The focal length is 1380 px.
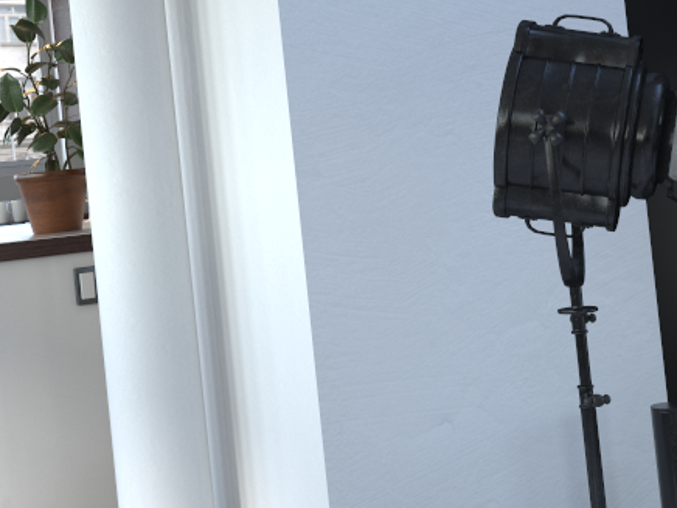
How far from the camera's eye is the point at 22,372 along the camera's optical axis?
14.6ft

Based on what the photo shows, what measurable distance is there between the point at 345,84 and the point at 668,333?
3.90ft

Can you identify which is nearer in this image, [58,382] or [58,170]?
[58,382]

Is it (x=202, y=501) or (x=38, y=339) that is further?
(x=38, y=339)

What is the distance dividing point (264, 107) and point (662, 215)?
1.18m

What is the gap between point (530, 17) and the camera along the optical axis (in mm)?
3365

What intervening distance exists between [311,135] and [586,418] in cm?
87

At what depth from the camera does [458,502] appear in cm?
327

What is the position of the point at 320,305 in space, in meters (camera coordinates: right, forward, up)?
(-0.04, 3.09, -0.11)

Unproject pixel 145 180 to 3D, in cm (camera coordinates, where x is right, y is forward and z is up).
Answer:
(-47, 332, 18)

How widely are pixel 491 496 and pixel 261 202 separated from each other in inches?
34.2

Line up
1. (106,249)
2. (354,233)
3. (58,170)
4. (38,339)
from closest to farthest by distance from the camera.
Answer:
(354,233)
(106,249)
(38,339)
(58,170)

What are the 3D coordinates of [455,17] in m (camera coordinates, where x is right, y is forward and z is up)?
(0.28, 3.26, 0.56)

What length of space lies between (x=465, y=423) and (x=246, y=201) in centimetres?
73

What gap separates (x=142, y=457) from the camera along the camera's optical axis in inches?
132

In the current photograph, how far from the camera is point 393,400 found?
125 inches

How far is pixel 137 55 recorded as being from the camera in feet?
10.9

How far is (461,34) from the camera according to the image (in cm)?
327

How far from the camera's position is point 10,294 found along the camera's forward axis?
442 centimetres

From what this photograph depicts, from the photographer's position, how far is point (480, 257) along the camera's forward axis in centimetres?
330

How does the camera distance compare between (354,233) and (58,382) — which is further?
(58,382)

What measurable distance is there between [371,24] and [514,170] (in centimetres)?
73

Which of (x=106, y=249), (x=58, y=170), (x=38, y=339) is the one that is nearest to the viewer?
(x=106, y=249)
